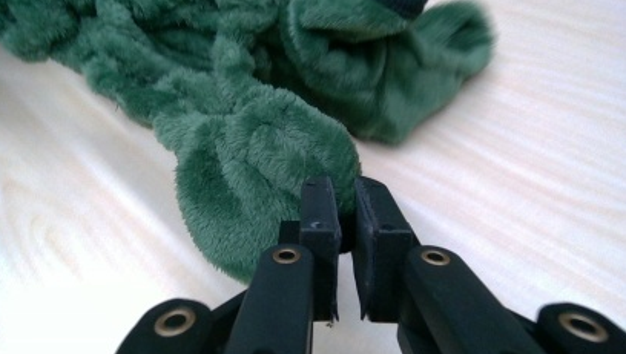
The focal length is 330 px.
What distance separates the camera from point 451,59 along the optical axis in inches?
8.06

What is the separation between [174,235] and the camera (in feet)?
0.570

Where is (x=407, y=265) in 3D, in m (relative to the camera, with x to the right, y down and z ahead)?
(0.019, 0.018, 0.068)

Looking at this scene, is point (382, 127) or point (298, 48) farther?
point (382, 127)

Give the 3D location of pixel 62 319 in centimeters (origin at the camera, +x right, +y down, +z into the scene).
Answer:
(-11.7, 6.6, 15.2)

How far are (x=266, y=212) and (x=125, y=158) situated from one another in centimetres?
15.4

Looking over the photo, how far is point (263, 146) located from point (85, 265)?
134 millimetres

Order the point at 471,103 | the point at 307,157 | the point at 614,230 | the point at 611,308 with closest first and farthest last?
the point at 307,157 < the point at 611,308 < the point at 614,230 < the point at 471,103

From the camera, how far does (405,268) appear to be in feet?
0.224

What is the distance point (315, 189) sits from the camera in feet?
0.285

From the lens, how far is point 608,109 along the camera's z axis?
21.0 centimetres

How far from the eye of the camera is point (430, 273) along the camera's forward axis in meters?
0.063

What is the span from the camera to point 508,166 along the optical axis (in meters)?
0.189

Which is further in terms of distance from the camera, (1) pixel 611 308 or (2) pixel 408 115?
(2) pixel 408 115

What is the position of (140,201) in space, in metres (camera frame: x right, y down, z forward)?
(-0.098, 0.014, 0.187)

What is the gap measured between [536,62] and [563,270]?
157mm

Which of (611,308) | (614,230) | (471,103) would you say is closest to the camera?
(611,308)

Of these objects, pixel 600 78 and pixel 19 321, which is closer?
pixel 19 321

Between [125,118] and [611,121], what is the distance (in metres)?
0.310

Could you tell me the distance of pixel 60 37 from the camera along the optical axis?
0.162 meters

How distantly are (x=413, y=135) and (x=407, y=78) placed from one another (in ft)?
0.113

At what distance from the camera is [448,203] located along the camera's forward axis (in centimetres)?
17.8
